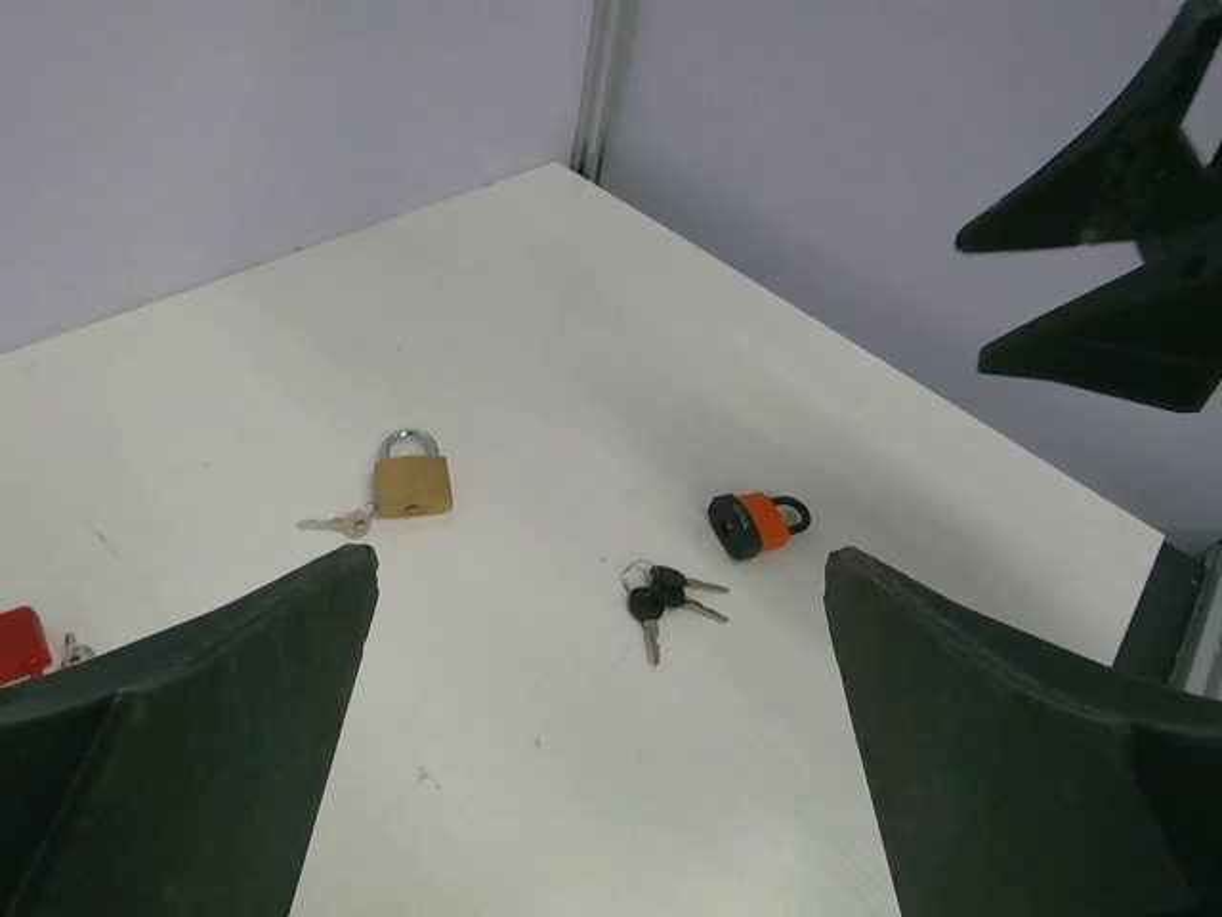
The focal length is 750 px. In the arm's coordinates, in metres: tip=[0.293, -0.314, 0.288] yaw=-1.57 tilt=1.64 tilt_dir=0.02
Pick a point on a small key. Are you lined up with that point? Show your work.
Small key: pixel (646, 606)
Spot straight below the gripper: (495, 913)
Gap right in the image ≈ 0.074 m
Gap up in the image ≈ 0.171 m
Image right, in the arm's axes = (cos(yaw), sin(yaw)) = (cos(-1.57), sin(-1.57)) = (0.001, -1.000)
Image up, in the arm's axes = (-sin(yaw), cos(yaw)) = (1.000, 0.001)
Move = gap right × image right + gap up × image up = 0.074 × (0.001, -1.000) + 0.171 × (1.000, 0.001) = (0.171, -0.074) m
Target = tip + move = (0.293, -0.314) + (0.171, -0.074) = (0.464, -0.388) m
Length of the move = √(0.171² + (-0.074)²) = 0.186 m
Lined up (within 0.02 m)? 0.186 ≥ 0.02, so no
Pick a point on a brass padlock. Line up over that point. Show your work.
Brass padlock: pixel (409, 482)
Spot straight below the gripper: (495, 913)
Gap right in the image ≈ -0.084 m
Gap up in the image ≈ 0.240 m
Image right, in the arm's axes = (cos(yaw), sin(yaw)) = (cos(-1.57), sin(-1.57)) = (0.001, -1.000)
Image up, in the arm's axes = (-sin(yaw), cos(yaw)) = (1.000, 0.001)
Move = gap right × image right + gap up × image up = -0.084 × (0.001, -1.000) + 0.240 × (1.000, 0.001) = (0.240, 0.084) m
Target = tip + move = (0.293, -0.314) + (0.240, 0.084) = (0.533, -0.230) m
Length of the move = √(0.240² + 0.084²) = 0.254 m
Lined up before the move (within 0.02 m)? 0.254 ≥ 0.02, so no
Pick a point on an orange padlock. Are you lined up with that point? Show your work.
Orange padlock: pixel (749, 524)
Spot straight below the gripper: (495, 913)
Gap right in the image ≈ 0.142 m
Gap up in the image ≈ 0.231 m
Image right, in the arm's axes = (cos(yaw), sin(yaw)) = (cos(-1.57), sin(-1.57)) = (0.001, -1.000)
Image up, in the arm's axes = (-sin(yaw), cos(yaw)) = (1.000, 0.001)
Move = gap right × image right + gap up × image up = 0.142 × (0.001, -1.000) + 0.231 × (1.000, 0.001) = (0.231, -0.142) m
Target = tip + move = (0.293, -0.314) + (0.231, -0.142) = (0.524, -0.456) m
Length of the move = √(0.231² + (-0.142)²) = 0.271 m
Lined up (within 0.02 m)? 0.271 ≥ 0.02, so no
